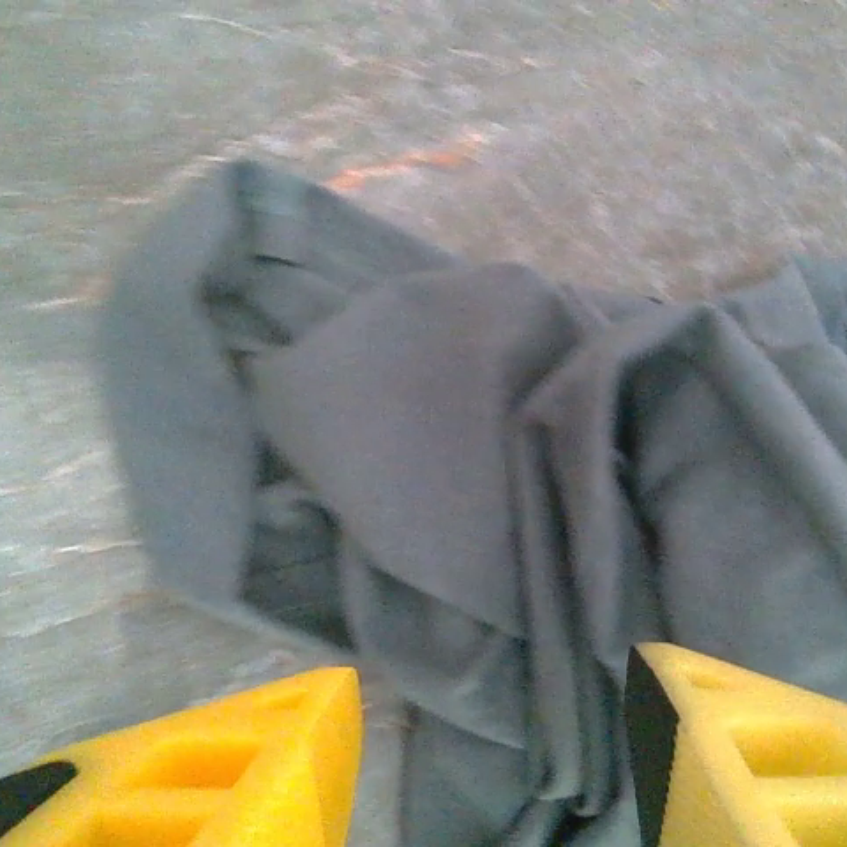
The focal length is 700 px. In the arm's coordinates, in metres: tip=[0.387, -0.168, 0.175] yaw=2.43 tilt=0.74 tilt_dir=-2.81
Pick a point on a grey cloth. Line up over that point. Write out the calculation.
Grey cloth: at (489, 477)
Going straight down, the gripper lands at: (307, 600)
Offset right in the image ~ 0.042 m
Offset up in the image ~ 0.037 m
Image right, in the arm's axes = (cos(yaw), sin(yaw)) = (cos(2.43), sin(2.43)) = (-0.757, 0.653)
Image up, in the arm's axes = (-sin(yaw), cos(yaw)) = (-0.653, -0.757)
Move = offset right * image right + offset up * image up = 0.042 * (-0.757, 0.653) + 0.037 * (-0.653, -0.757) = (-0.056, -0.001) m
Target = tip + move = (0.387, -0.168) + (-0.056, -0.001) = (0.331, -0.169) m
Distance to move = sqrt((-0.056)**2 + (-0.001)**2) = 0.056 m
Lined up already (within 0.02 m)? 0.056 >= 0.02, so no
